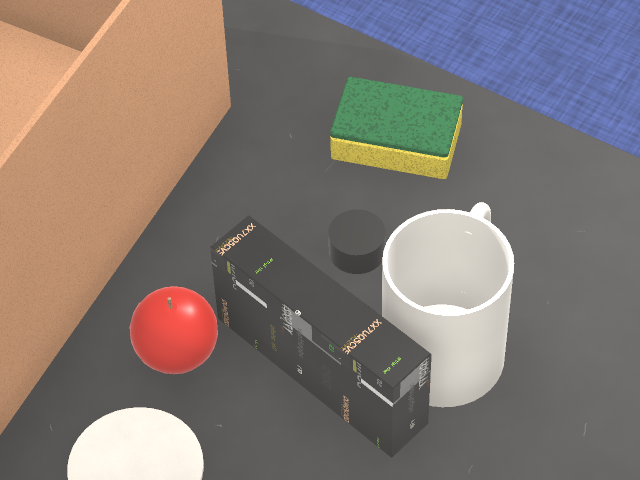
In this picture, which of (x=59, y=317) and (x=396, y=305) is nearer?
(x=396, y=305)

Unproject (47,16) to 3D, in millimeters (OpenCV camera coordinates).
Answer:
(-211, -173, 1507)

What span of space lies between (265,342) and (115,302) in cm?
12.0

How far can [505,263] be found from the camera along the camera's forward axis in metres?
1.279

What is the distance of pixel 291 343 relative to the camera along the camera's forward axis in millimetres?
1304

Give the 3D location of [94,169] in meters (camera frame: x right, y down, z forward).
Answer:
(-0.151, -0.047, 1.301)

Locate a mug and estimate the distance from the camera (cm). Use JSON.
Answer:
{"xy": [451, 280], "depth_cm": 134.6}

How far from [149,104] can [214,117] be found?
12.7cm

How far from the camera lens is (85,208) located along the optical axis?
4.300ft

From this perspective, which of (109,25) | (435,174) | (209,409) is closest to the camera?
(109,25)

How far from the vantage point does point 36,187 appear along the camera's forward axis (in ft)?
4.035

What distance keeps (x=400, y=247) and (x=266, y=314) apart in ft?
0.330

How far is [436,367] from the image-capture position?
128.6 centimetres

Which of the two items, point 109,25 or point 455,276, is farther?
point 455,276

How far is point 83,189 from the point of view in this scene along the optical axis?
1.296 metres

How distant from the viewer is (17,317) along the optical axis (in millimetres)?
1275

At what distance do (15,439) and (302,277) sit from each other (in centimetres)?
22.6

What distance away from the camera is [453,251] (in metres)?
1.319
